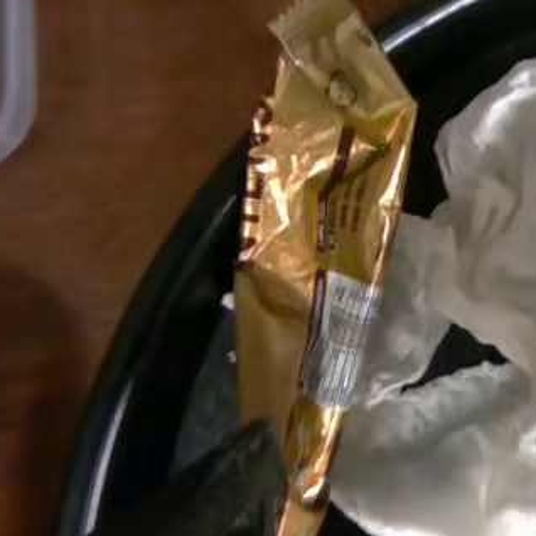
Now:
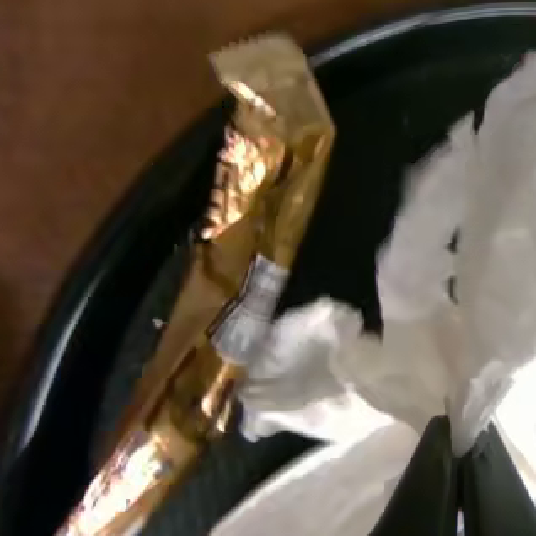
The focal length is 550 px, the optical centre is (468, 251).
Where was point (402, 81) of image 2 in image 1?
[516, 45]
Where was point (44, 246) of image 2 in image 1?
[107, 266]
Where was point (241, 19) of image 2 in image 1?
out of view
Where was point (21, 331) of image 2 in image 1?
[87, 365]
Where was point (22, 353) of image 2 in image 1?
[90, 390]
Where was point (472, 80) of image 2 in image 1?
out of view
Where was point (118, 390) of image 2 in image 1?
[195, 435]
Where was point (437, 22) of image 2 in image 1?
out of view
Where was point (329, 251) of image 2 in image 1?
hidden
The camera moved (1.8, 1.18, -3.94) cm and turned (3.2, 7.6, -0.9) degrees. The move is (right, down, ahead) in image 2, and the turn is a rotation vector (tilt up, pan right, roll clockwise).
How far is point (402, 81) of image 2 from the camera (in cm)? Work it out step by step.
In image 1: (516, 45)
Lens distortion: small
With the camera's turn undone = (516, 45) rotated by (-3.2, -7.6, 0.9) degrees = (446, 80)
Parallax in x = 446 - 402 = 44 px
Pixels from centre = 446 - 468 = -22 px
Depth = (focal length · move right - pixels from centre · move ahead) / parallax = (550 · 1.8 - (-22) · (-3.94)) / 44 = (990 - 86.68) / 44 = 903.32 / 44 = 20.5 cm
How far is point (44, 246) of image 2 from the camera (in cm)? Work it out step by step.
In image 1: (107, 266)
Lens distortion: too large to triangulate
Depth by eye ≈ 17.1 cm
